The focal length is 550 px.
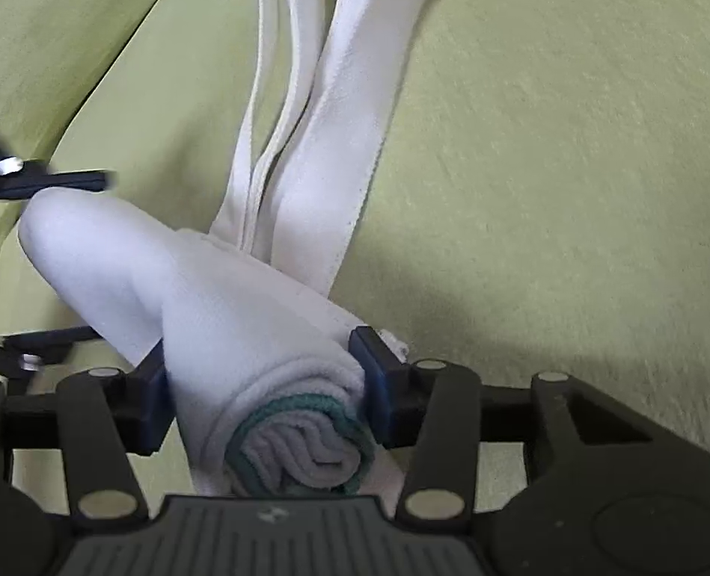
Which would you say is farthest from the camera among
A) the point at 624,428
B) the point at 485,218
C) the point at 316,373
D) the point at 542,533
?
the point at 485,218

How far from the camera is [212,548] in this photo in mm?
54

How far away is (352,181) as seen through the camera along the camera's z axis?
202 millimetres

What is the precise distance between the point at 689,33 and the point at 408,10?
0.366 feet

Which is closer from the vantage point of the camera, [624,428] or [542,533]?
[542,533]

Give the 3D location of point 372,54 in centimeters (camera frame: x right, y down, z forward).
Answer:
(0.9, -8.9, 19.9)

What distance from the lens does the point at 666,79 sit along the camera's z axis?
0.432ft

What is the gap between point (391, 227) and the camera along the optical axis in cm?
18.9

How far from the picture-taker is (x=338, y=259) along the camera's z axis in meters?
0.201

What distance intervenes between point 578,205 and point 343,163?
91 millimetres

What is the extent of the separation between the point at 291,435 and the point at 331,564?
0.061 m

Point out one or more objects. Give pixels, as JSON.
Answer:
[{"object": "roll", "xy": [240, 329]}]

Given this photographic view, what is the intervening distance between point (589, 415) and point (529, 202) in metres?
0.082

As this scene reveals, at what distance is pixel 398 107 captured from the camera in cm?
20.1

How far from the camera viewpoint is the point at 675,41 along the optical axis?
13.0 cm

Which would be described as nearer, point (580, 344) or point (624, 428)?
point (624, 428)

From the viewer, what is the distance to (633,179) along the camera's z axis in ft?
0.443

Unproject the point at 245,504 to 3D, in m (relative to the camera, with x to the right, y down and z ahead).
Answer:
(-0.012, 0.026, 0.061)
